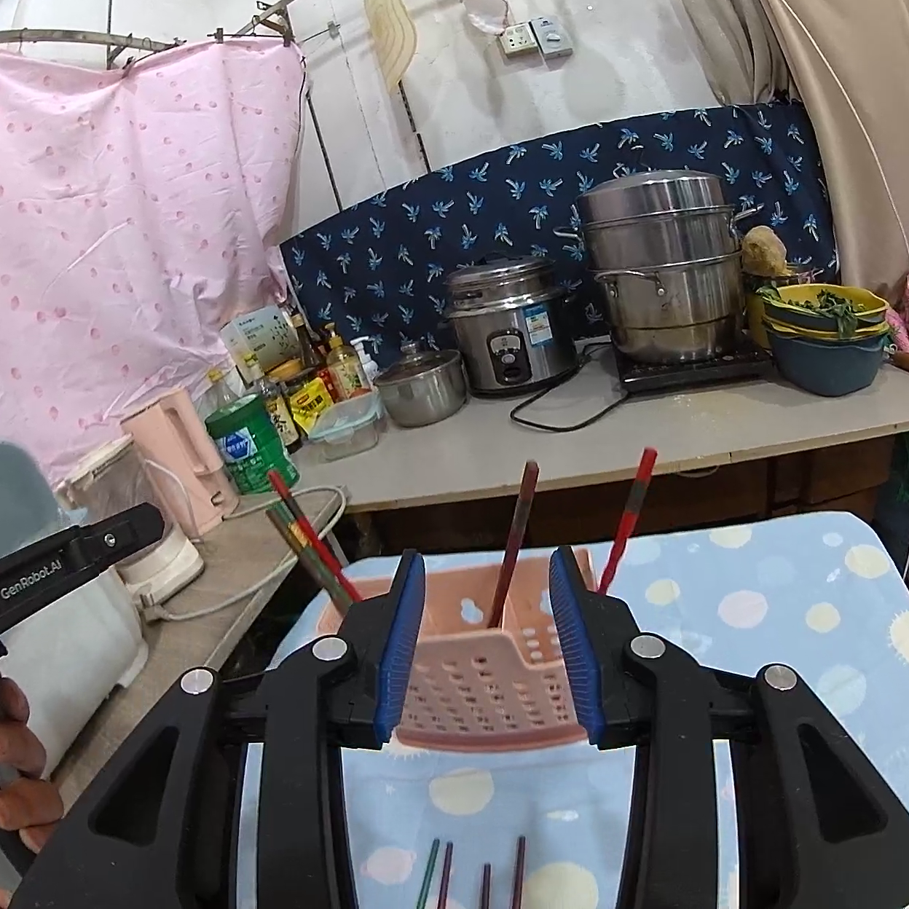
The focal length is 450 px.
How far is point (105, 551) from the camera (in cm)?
13.1
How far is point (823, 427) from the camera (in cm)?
50.1
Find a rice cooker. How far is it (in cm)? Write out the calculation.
Pixel: (505, 309)
Edge pixels: (494, 261), (525, 392)
Size in the image = sqrt((525 - 494)^2 + (392 - 261)^2) = 135 px
Real size ≈ 26.2 cm
Depth = focal length * real size / size in the image = 450 * 26.2 / 135 = 87.3 cm
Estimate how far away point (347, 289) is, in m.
1.15
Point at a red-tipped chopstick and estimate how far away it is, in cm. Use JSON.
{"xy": [639, 486], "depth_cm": 25.9}
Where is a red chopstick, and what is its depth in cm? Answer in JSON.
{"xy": [274, 476], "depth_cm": 29.8}
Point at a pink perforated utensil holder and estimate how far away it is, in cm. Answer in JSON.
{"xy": [485, 690], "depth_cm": 26.5}
